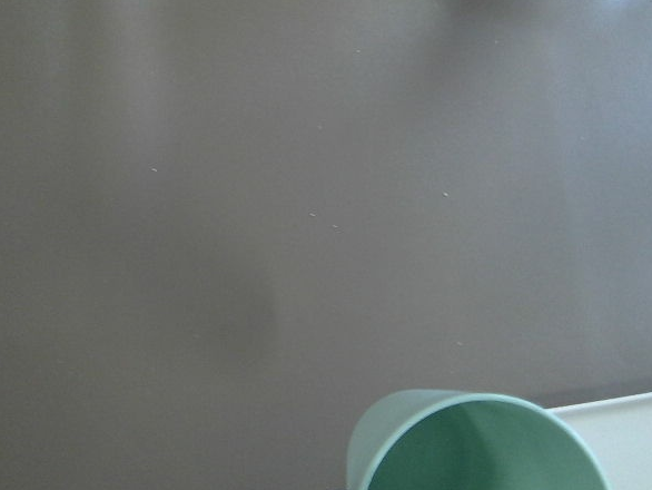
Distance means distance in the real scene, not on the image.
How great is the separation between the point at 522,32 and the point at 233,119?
247 millimetres

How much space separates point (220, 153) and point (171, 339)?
0.127 m

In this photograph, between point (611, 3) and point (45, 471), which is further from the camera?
point (611, 3)

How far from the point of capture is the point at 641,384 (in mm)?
383

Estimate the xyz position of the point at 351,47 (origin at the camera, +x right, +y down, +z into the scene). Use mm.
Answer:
(19, -148, 387)

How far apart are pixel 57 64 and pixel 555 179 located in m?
0.367

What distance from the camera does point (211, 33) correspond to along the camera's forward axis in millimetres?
367

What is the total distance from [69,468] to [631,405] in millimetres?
377

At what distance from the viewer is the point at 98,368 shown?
31.1 centimetres

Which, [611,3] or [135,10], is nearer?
[135,10]

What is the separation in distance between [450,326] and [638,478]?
0.566ft

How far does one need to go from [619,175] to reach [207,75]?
326 mm

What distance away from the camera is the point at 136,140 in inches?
13.46

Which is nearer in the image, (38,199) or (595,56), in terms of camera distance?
(38,199)

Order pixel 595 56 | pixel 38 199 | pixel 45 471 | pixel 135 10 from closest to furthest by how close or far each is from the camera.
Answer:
pixel 45 471, pixel 38 199, pixel 135 10, pixel 595 56

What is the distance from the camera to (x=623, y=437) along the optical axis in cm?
37.1

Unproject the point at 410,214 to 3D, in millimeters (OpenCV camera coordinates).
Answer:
(60, -22, 372)

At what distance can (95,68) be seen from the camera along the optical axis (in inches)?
13.60

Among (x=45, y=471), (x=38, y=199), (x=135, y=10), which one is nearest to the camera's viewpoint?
(x=45, y=471)

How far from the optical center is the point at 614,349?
38.4 centimetres

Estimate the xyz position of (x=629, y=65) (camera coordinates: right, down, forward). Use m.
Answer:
(0.255, -0.151, 0.437)

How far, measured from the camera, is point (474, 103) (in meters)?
0.400

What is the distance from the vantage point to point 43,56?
340 millimetres
